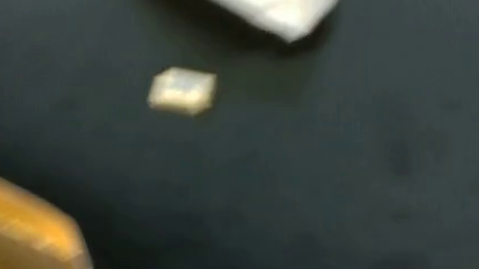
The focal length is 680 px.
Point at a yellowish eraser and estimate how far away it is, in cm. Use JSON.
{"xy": [180, 90], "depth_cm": 47.9}
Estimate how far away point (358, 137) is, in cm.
45.9
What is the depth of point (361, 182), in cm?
44.2
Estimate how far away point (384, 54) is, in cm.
49.3
